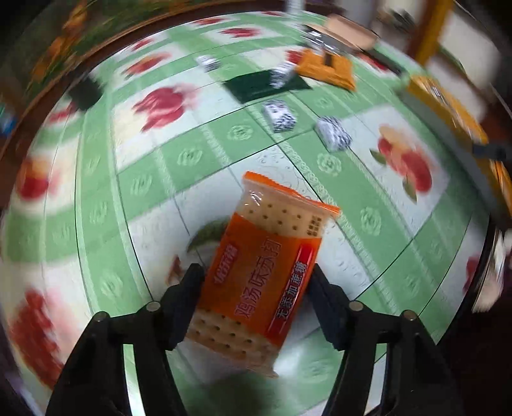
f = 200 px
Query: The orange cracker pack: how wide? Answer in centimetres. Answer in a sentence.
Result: To fit around the orange cracker pack, the fingers should spread 5.4 centimetres.
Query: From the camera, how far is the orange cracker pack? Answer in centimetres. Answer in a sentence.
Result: The z-distance from the camera to the orange cracker pack is 10.4 centimetres.
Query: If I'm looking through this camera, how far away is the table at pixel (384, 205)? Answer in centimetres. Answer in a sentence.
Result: From where the picture was taken, the table is about 14.2 centimetres away.
